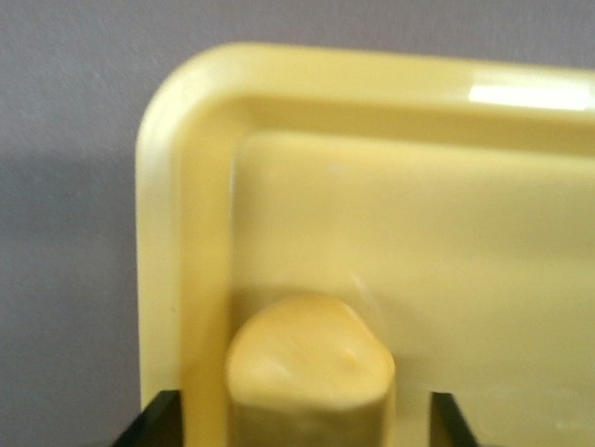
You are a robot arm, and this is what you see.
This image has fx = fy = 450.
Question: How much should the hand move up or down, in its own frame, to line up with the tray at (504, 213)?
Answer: It's 0.076 m up in the gripper's frame.

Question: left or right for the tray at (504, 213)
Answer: For the tray at (504, 213), it's right.

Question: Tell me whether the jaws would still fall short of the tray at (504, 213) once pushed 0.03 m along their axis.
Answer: No

